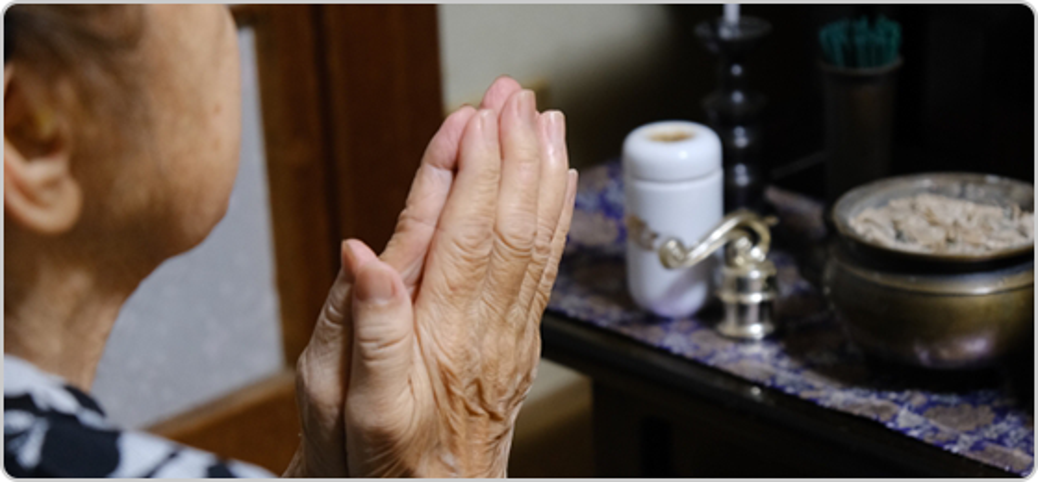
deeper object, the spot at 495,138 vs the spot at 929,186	spot at 929,186
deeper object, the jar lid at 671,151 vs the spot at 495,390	jar lid at 671,151
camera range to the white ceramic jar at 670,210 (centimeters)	117.0
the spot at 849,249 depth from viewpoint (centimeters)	109.9
